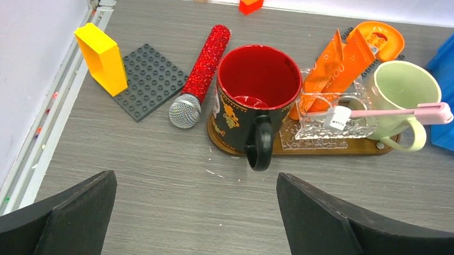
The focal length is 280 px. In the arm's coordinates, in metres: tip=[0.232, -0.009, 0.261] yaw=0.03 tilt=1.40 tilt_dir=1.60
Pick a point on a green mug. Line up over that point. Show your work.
Green mug: at (401, 86)
Going straight down, the gripper lands at: (191, 253)
Offset right in the picture ≈ 0.308 m
Offset up in the picture ≈ 0.219 m
Picture right, in the arm's axes = (cos(yaw), sin(yaw)) = (cos(0.03), sin(0.03)) = (1.000, 0.030)
Picture up, in the arm's axes = (-sin(yaw), cos(yaw)) = (-0.030, 1.000)
Move = offset right × picture right + offset up × picture up = 0.308 × (1.000, 0.030) + 0.219 × (-0.030, 1.000) = (0.301, 0.228) m
Goal = tip + move = (0.232, -0.009) + (0.301, 0.228) = (0.533, 0.219) m
Length of the move = √(0.301² + 0.228²) = 0.378 m
Lined up already (within 0.02 m)? 0.378 ≥ 0.02, so no
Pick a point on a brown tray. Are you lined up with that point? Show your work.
Brown tray: at (335, 146)
Going straight down, the gripper lands at: (191, 253)
Offset right in the picture ≈ 0.217 m
Offset up in the picture ≈ 0.148 m
Picture right, in the arm's axes = (cos(yaw), sin(yaw)) = (cos(0.03), sin(0.03)) = (1.000, 0.030)
Picture up, in the arm's axes = (-sin(yaw), cos(yaw)) = (-0.030, 1.000)
Move = offset right × picture right + offset up × picture up = 0.217 × (1.000, 0.030) + 0.148 × (-0.030, 1.000) = (0.213, 0.155) m
Goal = tip + move = (0.232, -0.009) + (0.213, 0.155) = (0.445, 0.146) m
Length of the move = √(0.213² + 0.155²) = 0.263 m
Lined up (within 0.02 m)? 0.263 ≥ 0.02, so no
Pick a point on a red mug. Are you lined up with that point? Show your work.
Red mug: at (259, 76)
Going straight down, the gripper lands at: (191, 253)
Offset right in the picture ≈ 0.095 m
Offset up in the picture ≈ 0.225 m
Picture right, in the arm's axes = (cos(yaw), sin(yaw)) = (cos(0.03), sin(0.03)) = (1.000, 0.030)
Picture up, in the arm's axes = (-sin(yaw), cos(yaw)) = (-0.030, 1.000)
Move = offset right × picture right + offset up × picture up = 0.095 × (1.000, 0.030) + 0.225 × (-0.030, 1.000) = (0.088, 0.228) m
Goal = tip + move = (0.232, -0.009) + (0.088, 0.228) = (0.320, 0.219) m
Length of the move = √(0.088² + 0.228²) = 0.244 m
Lined up (within 0.02 m)? 0.244 ≥ 0.02, so no
